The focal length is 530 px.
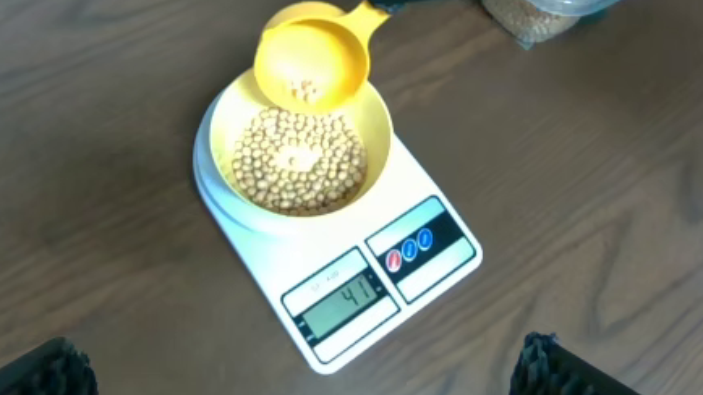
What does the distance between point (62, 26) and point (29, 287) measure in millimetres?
236

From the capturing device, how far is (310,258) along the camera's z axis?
37.6 cm

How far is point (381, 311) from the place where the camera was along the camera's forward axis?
375mm

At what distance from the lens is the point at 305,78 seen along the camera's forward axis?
307 mm

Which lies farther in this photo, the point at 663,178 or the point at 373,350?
the point at 663,178

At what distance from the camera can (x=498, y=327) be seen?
39.8cm

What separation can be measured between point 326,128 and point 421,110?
11.0cm

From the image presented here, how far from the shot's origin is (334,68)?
303 millimetres

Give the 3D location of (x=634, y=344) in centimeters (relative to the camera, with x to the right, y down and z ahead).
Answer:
(20.8, 10.8, 40.7)

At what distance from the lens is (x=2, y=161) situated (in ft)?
1.29

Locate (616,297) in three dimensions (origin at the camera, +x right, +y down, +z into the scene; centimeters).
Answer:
(20.1, 7.6, 42.0)

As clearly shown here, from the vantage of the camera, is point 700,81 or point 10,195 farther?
point 700,81

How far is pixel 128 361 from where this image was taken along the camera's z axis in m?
0.35

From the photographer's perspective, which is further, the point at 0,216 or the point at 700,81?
the point at 700,81

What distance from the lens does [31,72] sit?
1.397 feet

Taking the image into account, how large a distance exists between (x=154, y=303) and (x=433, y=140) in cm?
25.7

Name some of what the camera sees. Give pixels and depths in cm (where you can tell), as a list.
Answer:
- clear tub [533,21]
- pale yellow bowl [216,151]: 33.7 cm

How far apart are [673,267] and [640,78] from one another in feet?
0.59
